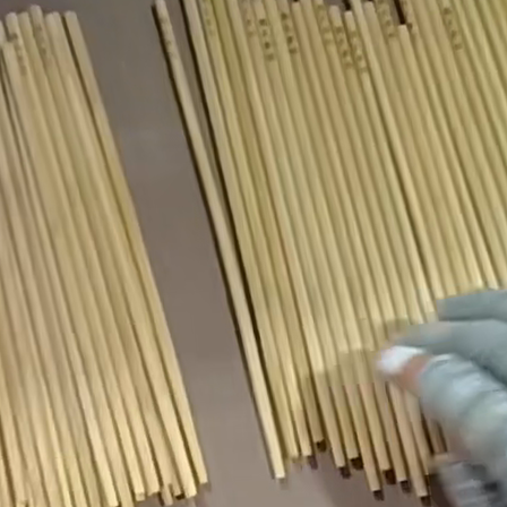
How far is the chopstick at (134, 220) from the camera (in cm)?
36.2
